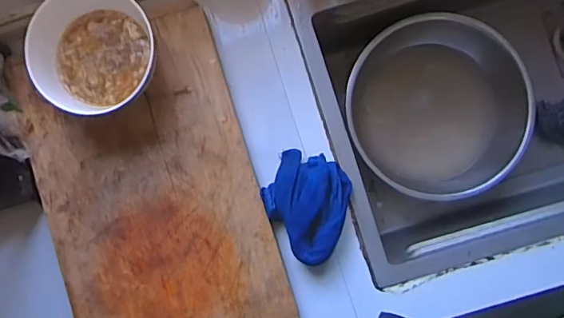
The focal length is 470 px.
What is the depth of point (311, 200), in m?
0.57
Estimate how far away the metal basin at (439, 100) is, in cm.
76.6
